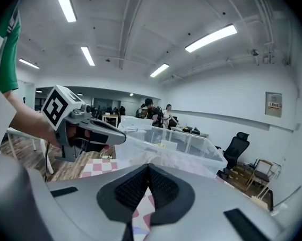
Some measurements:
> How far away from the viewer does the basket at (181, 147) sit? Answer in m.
0.66 m
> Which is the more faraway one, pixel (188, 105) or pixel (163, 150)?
pixel (188, 105)
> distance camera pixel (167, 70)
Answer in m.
3.40 m
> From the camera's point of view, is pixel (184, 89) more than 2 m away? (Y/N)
Y
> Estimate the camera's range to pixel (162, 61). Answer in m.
2.80 m
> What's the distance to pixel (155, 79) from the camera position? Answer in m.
4.63 m
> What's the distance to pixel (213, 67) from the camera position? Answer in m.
2.10 m
